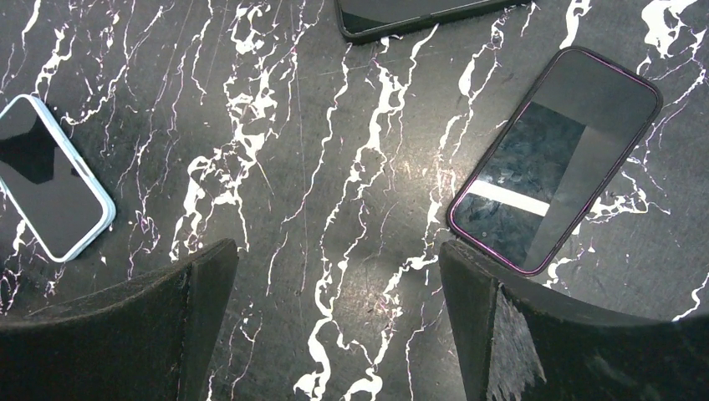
Q: Distance from the jaw tips to the case seen at (48,119) along the approach axis?
A. 33.6 centimeters
B. 18.8 centimeters
A: B.
Q: Distance from the jaw tips to the phone seen at (554,156) along the approach axis?
A. 5.8 centimeters
B. 9.5 centimeters
A: B.
Q: Compared with the jaws, is the case seen at (48,119) on the left or the right?
A. right
B. left
A: B.
Q: Is the phone seen at (554,156) sitting left or right of the fingertips?
A. left
B. right
A: B.
